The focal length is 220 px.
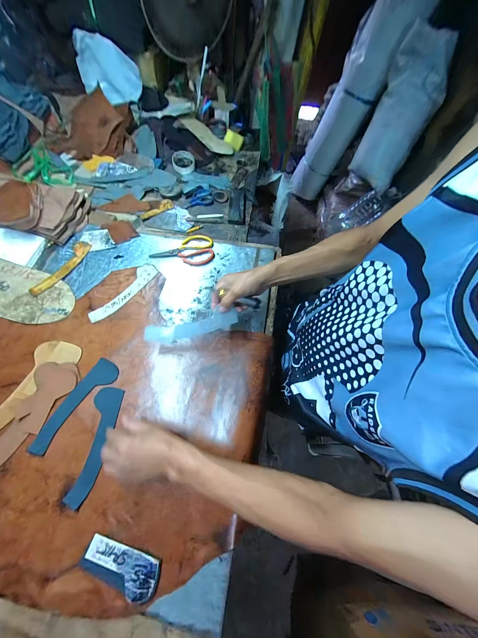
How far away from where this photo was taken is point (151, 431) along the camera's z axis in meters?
0.370

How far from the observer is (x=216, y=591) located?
1.172ft

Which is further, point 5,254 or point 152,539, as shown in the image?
point 5,254

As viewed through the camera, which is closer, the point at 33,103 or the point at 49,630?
the point at 49,630

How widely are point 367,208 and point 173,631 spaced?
1950 mm

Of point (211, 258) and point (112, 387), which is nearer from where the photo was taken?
point (112, 387)

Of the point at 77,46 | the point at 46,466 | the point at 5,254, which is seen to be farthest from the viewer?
the point at 77,46

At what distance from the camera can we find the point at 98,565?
35.7 centimetres

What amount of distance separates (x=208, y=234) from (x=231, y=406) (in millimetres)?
517

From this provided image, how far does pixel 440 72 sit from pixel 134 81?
1515 millimetres

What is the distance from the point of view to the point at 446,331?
0.182 metres

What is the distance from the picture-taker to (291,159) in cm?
200.3

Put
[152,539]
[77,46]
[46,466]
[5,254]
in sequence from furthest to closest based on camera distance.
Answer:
[77,46], [5,254], [46,466], [152,539]

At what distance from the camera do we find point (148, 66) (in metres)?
0.882

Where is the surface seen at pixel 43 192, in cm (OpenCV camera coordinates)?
(-56.9, -36.7, 63.7)

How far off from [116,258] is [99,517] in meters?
0.589

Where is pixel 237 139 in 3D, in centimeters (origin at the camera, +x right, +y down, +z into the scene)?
(-0.5, -72.2, 88.2)

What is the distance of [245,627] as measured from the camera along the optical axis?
0.904m

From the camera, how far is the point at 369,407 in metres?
0.250

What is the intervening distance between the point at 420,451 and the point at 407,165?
196.0cm

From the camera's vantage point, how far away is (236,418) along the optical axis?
454mm

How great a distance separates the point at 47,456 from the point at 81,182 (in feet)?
2.766

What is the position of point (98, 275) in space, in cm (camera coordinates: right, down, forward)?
(-39.0, -12.2, 60.7)
